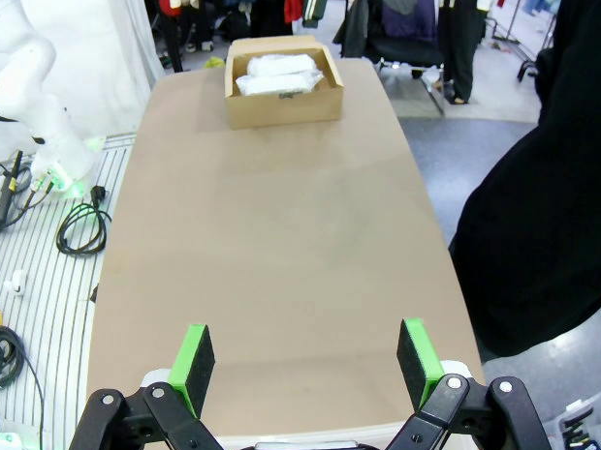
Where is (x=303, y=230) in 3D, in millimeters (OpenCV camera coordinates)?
(6, 10, 591)

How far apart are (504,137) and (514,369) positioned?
5.192 feet

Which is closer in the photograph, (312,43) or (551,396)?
(312,43)

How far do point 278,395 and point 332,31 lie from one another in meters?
2.963

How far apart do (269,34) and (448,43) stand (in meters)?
1.220

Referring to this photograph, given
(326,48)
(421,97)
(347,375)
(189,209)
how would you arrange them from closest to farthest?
(347,375), (189,209), (326,48), (421,97)

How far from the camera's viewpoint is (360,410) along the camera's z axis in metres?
0.424

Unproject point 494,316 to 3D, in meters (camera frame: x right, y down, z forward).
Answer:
(0.367, 0.172, 0.583)

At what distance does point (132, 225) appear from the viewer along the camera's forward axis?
0.600 metres

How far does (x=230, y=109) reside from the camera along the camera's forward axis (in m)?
0.697

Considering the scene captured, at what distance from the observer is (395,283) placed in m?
0.533

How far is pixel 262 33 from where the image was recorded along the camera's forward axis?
1733 millimetres

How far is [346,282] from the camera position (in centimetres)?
53.7

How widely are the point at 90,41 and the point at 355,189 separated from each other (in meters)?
1.672

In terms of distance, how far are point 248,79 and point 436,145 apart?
5.323 feet

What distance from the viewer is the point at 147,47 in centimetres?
189.8

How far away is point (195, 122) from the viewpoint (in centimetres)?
76.0

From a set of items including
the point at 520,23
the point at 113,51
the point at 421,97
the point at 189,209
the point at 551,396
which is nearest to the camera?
the point at 189,209

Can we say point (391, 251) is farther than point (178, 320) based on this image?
Yes

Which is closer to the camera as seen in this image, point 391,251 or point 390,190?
point 391,251

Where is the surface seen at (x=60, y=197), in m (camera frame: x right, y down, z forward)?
(-0.650, -0.076, 0.804)

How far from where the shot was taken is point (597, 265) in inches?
14.34

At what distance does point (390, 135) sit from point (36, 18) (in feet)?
5.918
